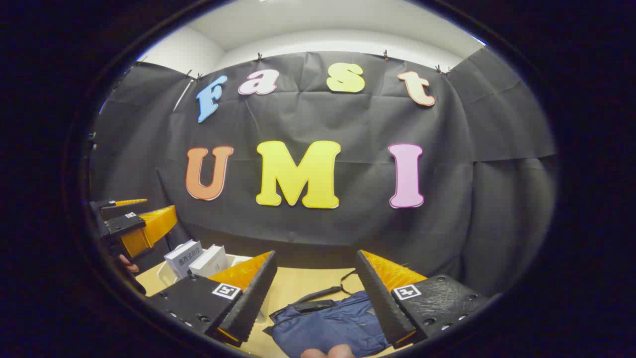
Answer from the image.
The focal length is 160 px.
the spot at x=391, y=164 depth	62.7 cm
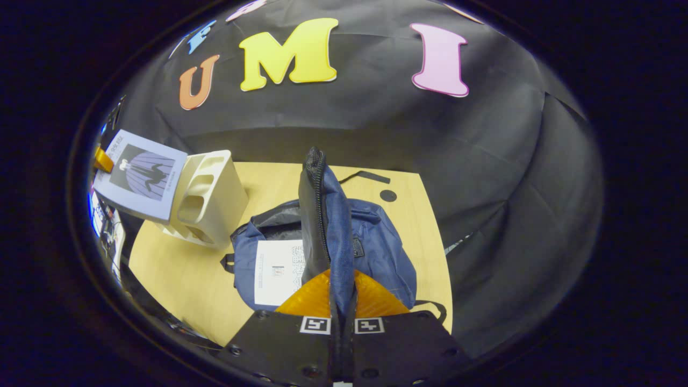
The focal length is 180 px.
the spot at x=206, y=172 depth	37.4 cm
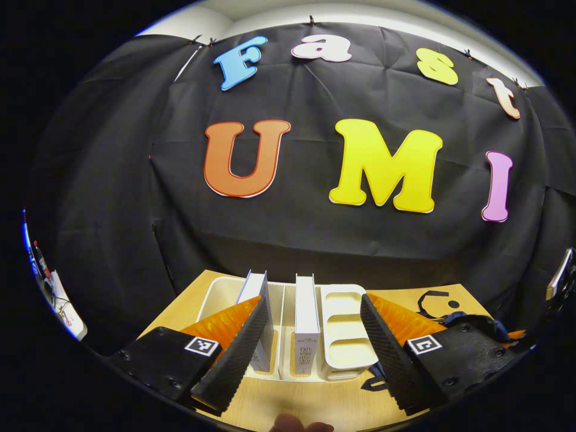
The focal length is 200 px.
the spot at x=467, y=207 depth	40.4 cm
